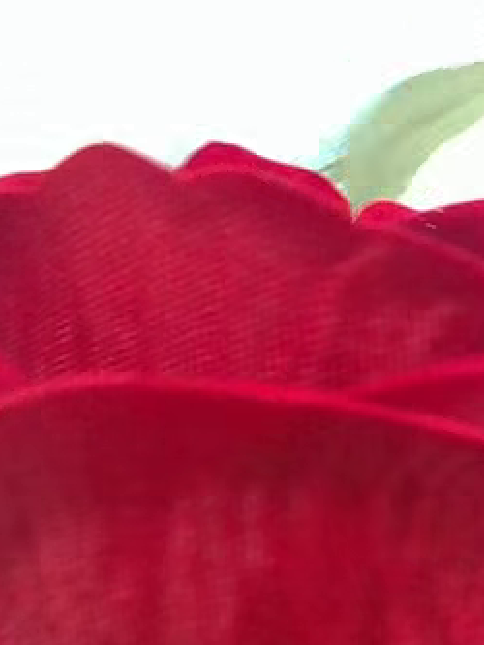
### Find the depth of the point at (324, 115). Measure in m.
Approx. 0.416 m

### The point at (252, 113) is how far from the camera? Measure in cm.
Approx. 40.3 cm

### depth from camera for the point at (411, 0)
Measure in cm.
Approx. 47.0 cm

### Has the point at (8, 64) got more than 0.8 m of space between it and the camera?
No

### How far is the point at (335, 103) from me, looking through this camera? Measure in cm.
Approx. 42.2 cm

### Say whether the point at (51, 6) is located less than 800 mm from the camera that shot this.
Yes

